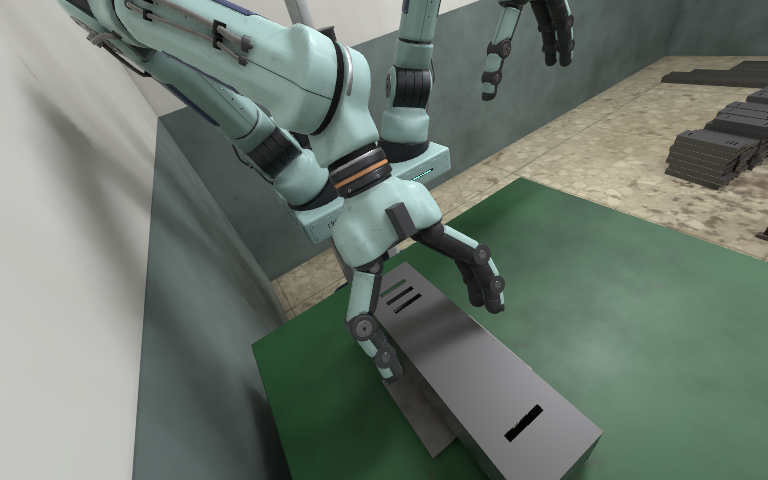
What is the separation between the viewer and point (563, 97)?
2947mm

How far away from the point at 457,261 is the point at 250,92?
11.12 inches

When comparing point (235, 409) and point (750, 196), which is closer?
point (235, 409)

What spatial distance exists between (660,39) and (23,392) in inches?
200.15

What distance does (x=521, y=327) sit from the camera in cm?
43.5

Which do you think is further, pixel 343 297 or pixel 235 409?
pixel 343 297

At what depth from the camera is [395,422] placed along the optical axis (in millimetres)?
379

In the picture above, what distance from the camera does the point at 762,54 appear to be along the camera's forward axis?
301.3 centimetres

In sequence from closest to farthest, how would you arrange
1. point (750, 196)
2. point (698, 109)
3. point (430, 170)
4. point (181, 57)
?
1. point (181, 57)
2. point (430, 170)
3. point (750, 196)
4. point (698, 109)

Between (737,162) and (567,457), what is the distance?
98.33 inches

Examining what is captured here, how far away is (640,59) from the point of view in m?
3.350

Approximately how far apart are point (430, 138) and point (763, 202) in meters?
1.921

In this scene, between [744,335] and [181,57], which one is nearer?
[181,57]

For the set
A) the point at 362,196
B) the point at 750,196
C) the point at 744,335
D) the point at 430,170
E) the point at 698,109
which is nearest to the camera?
the point at 362,196

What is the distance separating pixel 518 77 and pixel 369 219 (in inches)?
111.10

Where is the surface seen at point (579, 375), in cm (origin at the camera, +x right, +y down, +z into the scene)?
(23.4, 16.2, 37.1)

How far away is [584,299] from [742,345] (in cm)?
15.6

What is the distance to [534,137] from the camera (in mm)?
2845

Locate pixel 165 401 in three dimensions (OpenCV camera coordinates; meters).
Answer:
(-0.211, 0.156, 0.300)

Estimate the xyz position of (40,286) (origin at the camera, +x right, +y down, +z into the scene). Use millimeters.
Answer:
(-264, 36, 238)

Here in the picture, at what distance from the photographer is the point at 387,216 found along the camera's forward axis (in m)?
0.286

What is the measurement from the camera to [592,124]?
2.778 m

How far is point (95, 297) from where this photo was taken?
29.2 cm
